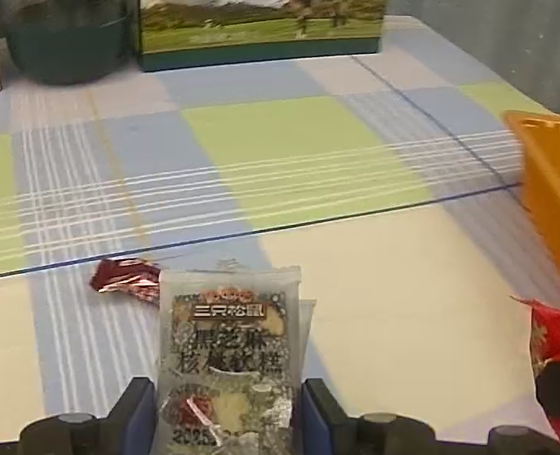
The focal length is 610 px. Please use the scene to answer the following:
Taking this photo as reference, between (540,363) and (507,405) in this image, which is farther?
(507,405)

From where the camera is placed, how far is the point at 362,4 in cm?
62.8

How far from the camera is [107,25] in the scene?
20.93 inches

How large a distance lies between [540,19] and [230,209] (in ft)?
3.068

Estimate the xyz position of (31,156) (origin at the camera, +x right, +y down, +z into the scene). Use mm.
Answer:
(-193, -57, 446)

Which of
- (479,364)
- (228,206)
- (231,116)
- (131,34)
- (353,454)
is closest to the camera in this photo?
(353,454)

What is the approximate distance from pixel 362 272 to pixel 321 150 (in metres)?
0.142

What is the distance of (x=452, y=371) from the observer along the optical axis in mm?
324

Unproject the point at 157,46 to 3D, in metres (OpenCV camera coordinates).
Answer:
(-0.117, -0.177, 0.566)

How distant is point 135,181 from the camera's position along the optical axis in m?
0.431

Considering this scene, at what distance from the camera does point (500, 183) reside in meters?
0.482

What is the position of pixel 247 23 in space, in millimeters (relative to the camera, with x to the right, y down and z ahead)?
(-30, -207, 592)

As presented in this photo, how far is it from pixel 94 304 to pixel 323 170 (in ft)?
0.691

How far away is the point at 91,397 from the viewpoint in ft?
0.936

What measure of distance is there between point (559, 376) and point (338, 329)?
0.171 meters

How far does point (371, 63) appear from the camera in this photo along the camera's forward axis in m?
0.650

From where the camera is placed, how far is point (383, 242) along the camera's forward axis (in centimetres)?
40.7

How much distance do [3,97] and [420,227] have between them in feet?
1.275

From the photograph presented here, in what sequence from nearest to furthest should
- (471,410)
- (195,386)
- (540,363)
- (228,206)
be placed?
(195,386) → (540,363) → (471,410) → (228,206)

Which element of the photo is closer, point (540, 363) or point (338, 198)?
point (540, 363)

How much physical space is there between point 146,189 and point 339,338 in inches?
7.01

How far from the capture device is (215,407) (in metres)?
0.144
